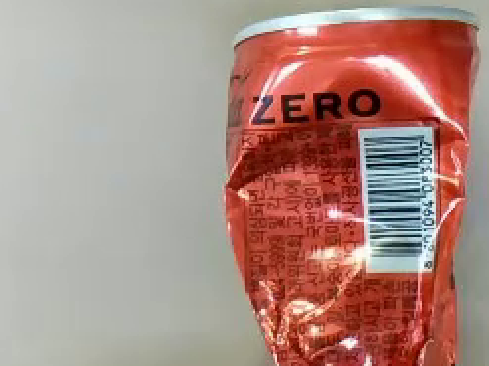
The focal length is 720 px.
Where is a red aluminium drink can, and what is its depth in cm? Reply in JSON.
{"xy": [349, 99], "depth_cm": 12.6}
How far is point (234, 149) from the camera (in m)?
0.13
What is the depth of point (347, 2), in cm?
16.7
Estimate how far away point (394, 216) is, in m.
0.13
